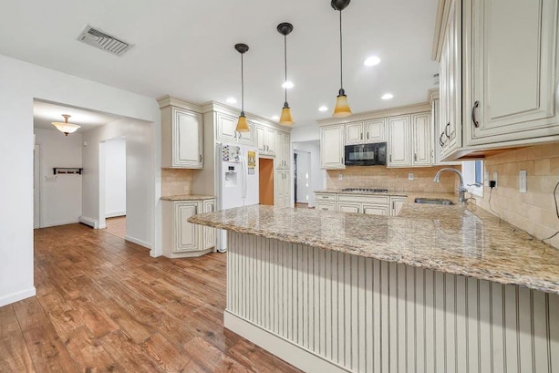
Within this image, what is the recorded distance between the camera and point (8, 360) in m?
1.65

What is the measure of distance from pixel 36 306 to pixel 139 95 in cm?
283

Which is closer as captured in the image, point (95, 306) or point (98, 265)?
point (95, 306)

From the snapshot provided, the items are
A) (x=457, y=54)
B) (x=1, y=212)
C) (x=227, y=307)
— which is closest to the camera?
(x=457, y=54)

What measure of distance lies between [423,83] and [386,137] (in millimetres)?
1259

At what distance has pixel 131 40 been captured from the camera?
2.15m

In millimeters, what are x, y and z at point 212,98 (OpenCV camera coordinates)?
(-1038, -1377, 3657)

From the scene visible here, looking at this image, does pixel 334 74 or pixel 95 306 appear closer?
pixel 95 306

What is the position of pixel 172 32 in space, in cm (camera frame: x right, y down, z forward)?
(-93, -134, 203)

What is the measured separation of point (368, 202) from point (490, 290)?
10.4ft

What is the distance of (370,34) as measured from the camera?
2.05 m

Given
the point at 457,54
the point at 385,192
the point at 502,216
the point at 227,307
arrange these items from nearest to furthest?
the point at 457,54
the point at 502,216
the point at 227,307
the point at 385,192

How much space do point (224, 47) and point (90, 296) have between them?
291cm

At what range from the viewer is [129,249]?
4099 millimetres

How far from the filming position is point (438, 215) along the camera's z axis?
184cm

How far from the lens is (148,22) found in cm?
190

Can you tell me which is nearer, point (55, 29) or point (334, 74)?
point (55, 29)

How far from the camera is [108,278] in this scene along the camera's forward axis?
9.61 feet

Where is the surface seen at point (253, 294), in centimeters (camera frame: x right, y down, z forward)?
(-20, 81, 178)

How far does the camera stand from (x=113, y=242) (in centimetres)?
455

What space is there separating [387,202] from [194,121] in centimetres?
347

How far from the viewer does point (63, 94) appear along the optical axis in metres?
2.78

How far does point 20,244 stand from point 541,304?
13.2 ft
